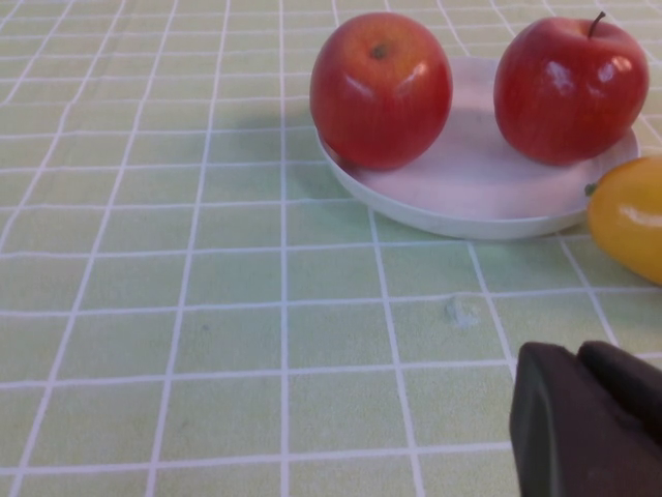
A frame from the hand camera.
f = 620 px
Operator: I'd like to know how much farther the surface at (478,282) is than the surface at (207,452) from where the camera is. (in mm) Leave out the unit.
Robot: 66
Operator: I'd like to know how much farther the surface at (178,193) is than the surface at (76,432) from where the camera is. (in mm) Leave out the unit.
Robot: 116
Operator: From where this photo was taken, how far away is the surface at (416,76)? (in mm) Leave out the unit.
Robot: 319
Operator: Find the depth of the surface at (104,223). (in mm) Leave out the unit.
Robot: 339
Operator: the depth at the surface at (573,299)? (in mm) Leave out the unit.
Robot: 294
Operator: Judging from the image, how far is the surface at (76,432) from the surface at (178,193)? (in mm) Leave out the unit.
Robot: 156
